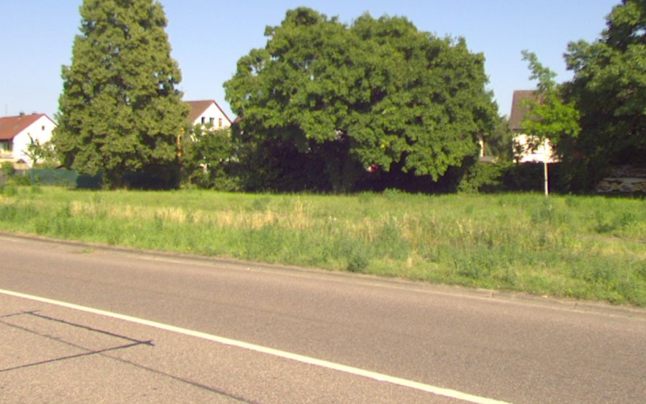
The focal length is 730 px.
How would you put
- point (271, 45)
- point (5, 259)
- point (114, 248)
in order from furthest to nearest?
point (271, 45)
point (114, 248)
point (5, 259)

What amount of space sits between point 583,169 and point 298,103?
17.8 metres

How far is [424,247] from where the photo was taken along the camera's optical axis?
44.0ft

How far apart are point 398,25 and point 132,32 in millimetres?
18790

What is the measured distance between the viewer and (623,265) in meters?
9.60

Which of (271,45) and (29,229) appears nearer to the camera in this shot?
(29,229)

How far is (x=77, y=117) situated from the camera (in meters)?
48.4

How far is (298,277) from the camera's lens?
11028 millimetres

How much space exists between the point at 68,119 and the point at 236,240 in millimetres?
38928

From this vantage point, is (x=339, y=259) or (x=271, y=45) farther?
(x=271, y=45)

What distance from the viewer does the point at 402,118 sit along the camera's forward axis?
37583 millimetres

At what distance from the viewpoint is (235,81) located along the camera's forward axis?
42.2 metres

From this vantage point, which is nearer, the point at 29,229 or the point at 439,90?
the point at 29,229

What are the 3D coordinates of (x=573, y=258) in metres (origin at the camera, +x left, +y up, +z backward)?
(-3.92, -0.86, -11.70)

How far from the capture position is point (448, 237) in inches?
537

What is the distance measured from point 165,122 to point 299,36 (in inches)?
582

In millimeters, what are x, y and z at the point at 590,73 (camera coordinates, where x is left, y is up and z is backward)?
(-13411, 6302, -36854)

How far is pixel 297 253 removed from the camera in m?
11.7

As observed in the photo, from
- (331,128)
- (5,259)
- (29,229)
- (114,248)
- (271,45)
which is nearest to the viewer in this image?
(5,259)

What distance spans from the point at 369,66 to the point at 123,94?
801 inches

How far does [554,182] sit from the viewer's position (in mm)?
46593

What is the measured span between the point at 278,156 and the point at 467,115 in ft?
57.6

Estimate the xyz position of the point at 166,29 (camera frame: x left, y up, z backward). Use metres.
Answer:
(11.46, 12.24, -52.12)
